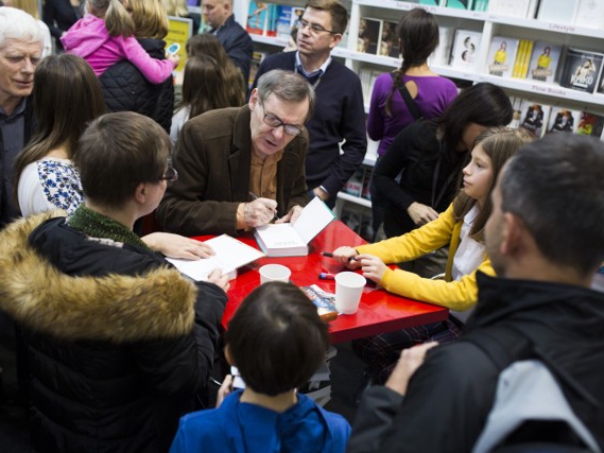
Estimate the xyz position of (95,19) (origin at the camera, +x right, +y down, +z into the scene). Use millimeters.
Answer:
(-1212, -1211, 3262)

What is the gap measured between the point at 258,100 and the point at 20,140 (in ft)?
3.06

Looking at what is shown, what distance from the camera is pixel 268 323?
1.20 m

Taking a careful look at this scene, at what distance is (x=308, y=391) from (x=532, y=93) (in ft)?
10.2

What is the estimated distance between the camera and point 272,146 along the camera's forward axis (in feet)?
7.68

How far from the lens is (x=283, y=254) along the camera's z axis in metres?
2.13

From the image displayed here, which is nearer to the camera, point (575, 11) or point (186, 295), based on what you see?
point (186, 295)

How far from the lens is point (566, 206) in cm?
90

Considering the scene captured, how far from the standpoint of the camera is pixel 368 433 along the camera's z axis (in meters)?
1.02

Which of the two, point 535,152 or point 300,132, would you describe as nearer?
point 535,152

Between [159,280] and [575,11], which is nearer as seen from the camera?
[159,280]

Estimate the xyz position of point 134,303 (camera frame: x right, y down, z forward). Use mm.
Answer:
(-370, 171, 1230)

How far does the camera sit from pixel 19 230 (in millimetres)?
1455

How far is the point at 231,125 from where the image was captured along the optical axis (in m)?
2.39

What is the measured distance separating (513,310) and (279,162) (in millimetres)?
1716

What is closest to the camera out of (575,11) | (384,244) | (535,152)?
(535,152)

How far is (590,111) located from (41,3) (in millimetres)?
4907

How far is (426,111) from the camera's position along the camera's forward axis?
3252 mm

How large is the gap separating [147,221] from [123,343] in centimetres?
153

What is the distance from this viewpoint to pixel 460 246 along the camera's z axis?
7.39 feet

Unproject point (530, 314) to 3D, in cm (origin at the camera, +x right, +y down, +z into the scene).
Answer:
(37, 14, 91)

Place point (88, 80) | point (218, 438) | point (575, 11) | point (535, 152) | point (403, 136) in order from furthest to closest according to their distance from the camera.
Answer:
point (575, 11), point (403, 136), point (88, 80), point (218, 438), point (535, 152)

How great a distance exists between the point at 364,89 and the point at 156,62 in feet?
6.32
